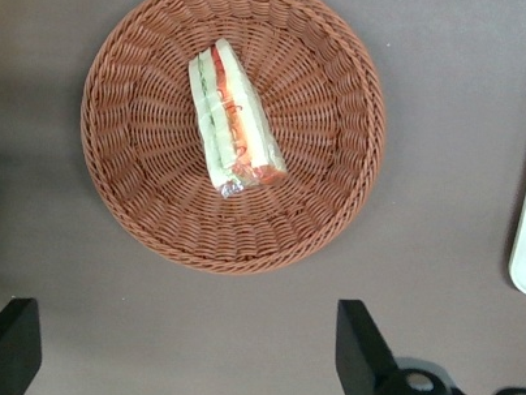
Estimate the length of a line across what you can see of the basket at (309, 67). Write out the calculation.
Physical size ~ 29.0 cm
Edges: (83, 112), (382, 135)
Size in the image = sqrt((382 - 83)**2 + (135 - 112)**2) = 300 px
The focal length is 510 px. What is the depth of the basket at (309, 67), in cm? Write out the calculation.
Depth = focal length * physical size / size in the image = 510 * 29.0 / 300 = 49.3 cm
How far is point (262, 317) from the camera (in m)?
0.589
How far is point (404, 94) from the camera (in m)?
0.522
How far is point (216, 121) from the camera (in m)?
0.442
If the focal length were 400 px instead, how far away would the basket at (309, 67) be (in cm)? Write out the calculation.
Depth = focal length * physical size / size in the image = 400 * 29.0 / 300 = 38.7 cm
